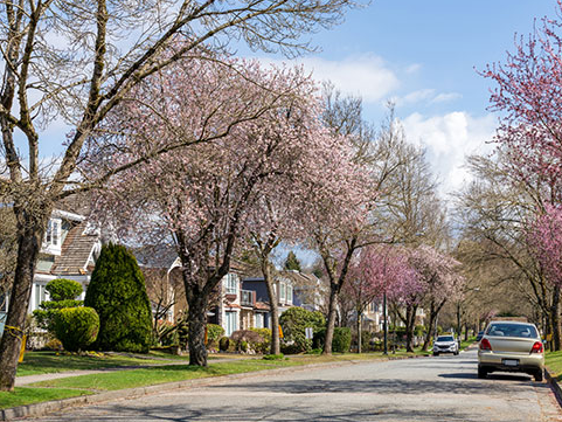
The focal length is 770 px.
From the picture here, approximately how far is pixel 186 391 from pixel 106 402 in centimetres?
319

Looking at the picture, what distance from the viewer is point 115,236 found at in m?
26.2

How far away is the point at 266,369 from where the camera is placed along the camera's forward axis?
27.1m

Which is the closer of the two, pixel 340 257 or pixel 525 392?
pixel 525 392

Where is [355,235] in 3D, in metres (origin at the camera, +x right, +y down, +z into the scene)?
(3.50, 1.15, 35.88)

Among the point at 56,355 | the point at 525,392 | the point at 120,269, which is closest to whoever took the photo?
the point at 525,392

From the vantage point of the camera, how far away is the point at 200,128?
21.4 meters

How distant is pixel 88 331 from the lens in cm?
3018

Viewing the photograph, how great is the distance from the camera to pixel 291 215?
80.3 ft

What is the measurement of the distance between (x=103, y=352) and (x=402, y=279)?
1091 inches

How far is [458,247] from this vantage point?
5648 centimetres

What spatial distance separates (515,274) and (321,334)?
13273 mm

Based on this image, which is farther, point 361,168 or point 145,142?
point 361,168

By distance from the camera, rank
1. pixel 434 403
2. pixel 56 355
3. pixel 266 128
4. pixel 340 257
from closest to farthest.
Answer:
pixel 434 403
pixel 266 128
pixel 56 355
pixel 340 257

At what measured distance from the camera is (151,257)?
2896cm

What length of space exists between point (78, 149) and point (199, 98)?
7.79 metres

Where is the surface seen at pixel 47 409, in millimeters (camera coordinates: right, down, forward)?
(-4291, 3648, 14106)

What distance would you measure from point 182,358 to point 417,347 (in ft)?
161

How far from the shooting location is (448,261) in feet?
189

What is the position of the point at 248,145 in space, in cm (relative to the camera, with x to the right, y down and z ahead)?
(-101, -202, 2367)

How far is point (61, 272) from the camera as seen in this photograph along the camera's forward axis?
39464 millimetres

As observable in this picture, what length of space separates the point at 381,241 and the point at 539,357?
16.3 m

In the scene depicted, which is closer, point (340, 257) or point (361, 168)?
point (361, 168)
